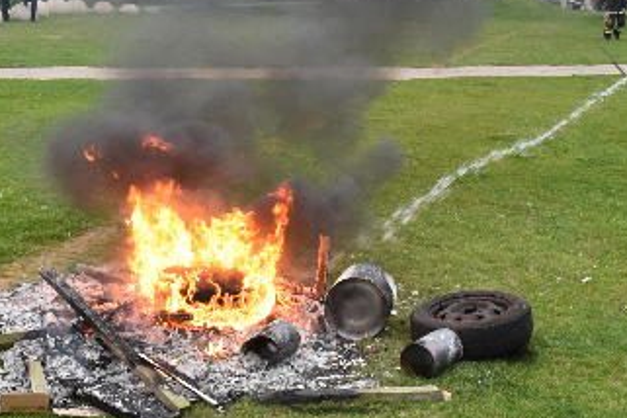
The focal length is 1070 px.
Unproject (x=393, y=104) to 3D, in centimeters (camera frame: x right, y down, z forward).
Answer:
(128, -167, 1691)

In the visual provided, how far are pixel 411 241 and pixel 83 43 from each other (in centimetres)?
1576

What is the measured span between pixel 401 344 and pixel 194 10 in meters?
4.05

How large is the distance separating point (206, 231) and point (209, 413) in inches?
74.2

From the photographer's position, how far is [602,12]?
30887 millimetres

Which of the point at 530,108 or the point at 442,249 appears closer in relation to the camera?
the point at 442,249

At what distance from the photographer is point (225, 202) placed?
7.48 m

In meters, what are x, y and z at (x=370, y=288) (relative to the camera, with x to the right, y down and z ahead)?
(0.35, 0.48, 6.50)

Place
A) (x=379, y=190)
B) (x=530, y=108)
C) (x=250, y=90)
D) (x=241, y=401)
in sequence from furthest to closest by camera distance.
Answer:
(x=530, y=108) → (x=379, y=190) → (x=250, y=90) → (x=241, y=401)

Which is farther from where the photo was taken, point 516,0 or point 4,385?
point 516,0

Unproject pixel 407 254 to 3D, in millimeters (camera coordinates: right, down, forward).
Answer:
(741, 357, 8404)

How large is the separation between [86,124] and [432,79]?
40.9 feet

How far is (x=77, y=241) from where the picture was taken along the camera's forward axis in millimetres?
8906

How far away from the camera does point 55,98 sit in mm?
16747

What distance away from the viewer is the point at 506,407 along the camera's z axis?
217 inches

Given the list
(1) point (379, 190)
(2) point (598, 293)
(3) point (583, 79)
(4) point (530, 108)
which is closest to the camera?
(2) point (598, 293)

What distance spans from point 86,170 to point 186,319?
2.32 m

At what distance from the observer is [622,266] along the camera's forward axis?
26.5 ft

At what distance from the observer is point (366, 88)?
9.37 meters

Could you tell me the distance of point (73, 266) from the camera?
26.7 feet

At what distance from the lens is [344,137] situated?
1007 cm

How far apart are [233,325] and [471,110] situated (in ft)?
35.9

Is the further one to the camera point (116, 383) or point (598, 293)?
point (598, 293)
